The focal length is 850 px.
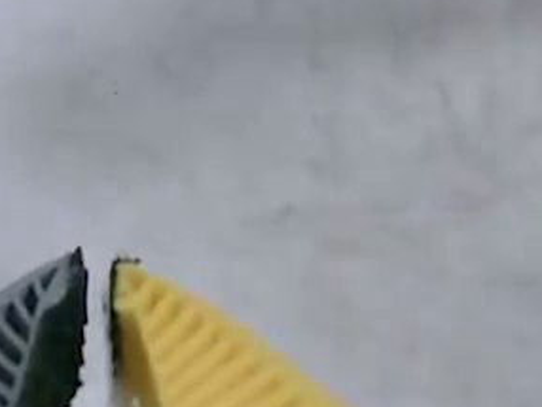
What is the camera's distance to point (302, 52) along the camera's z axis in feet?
0.607

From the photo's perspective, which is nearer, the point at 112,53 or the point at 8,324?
the point at 8,324

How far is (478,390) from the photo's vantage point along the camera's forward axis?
16.7 cm

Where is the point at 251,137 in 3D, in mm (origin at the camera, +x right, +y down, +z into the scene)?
(-4, -14, 178)

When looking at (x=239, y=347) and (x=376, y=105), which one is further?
(x=376, y=105)

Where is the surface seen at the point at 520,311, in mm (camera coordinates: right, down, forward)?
(46, 20, 173)

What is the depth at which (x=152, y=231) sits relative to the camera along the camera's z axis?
0.169 meters

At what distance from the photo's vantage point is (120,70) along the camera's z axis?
7.06 inches

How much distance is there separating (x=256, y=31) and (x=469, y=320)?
0.238 feet

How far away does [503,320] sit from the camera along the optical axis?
172 millimetres

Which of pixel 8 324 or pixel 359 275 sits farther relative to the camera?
pixel 359 275

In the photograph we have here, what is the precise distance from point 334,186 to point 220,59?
3.6 cm

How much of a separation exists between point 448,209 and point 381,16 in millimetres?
45

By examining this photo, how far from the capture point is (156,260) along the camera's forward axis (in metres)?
0.168

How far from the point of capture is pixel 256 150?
0.581ft

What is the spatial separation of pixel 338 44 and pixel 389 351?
0.212 feet

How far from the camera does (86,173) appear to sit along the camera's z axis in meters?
0.172

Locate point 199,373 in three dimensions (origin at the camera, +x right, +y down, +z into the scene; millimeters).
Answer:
(-9, 21, 106)

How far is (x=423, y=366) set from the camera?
16.8 cm

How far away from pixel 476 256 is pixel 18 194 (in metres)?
0.091
